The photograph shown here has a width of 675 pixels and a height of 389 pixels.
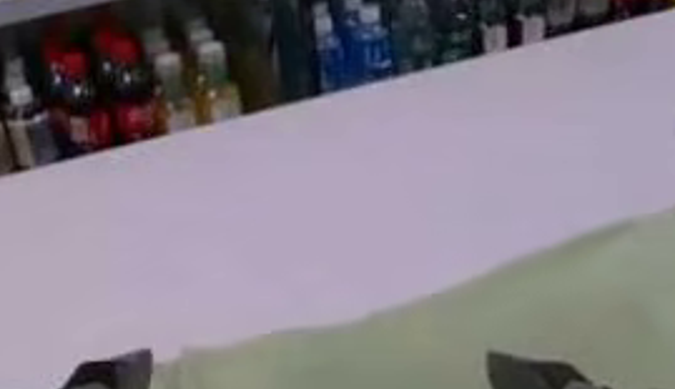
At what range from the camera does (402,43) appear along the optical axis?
1372 mm

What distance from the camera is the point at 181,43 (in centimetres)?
133.6

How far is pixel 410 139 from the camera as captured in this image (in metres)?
0.492

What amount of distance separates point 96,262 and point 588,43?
1.217ft

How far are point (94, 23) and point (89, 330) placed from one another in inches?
41.19

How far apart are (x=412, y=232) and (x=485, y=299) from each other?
61 mm

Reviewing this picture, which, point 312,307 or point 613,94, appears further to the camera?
point 613,94

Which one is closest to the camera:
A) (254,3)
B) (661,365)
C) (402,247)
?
(661,365)

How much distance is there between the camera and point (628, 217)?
0.412 metres

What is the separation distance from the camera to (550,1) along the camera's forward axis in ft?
4.744

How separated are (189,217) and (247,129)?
9.7cm

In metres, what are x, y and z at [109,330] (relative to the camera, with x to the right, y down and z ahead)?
(-0.103, 0.060, 0.365)

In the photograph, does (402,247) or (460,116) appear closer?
(402,247)

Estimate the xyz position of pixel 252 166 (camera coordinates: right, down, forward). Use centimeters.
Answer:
(-5.1, -1.6, 48.1)

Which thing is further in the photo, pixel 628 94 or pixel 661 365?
pixel 628 94

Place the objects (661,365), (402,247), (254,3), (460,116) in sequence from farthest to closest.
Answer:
(254,3)
(460,116)
(402,247)
(661,365)

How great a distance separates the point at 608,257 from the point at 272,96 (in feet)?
2.951

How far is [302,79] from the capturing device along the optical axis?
47.85 inches

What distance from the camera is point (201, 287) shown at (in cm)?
38.7

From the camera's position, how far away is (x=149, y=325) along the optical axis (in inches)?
14.39

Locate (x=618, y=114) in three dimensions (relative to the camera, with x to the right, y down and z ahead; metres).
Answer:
(0.166, -0.048, 0.500)

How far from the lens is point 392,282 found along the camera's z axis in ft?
1.255

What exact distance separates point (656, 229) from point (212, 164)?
0.242m
